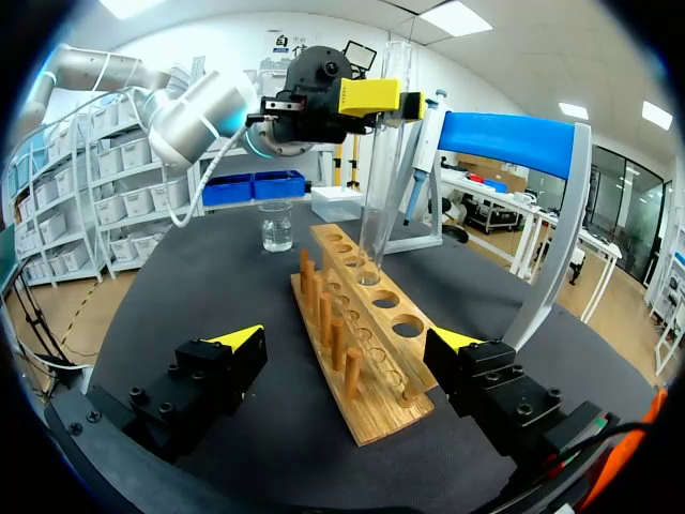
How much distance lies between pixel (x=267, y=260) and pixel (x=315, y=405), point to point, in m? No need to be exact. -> 0.27
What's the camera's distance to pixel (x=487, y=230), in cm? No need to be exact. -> 276
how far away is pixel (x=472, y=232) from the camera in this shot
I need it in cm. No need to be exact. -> 284
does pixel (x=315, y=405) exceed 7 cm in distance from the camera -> yes
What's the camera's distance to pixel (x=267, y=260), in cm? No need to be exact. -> 38
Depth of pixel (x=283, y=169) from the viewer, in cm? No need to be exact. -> 217
